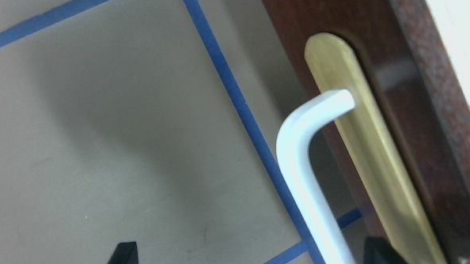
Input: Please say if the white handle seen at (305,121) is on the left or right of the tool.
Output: Right.
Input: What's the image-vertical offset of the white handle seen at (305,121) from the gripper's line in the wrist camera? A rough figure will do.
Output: 6 cm up in the tool frame.
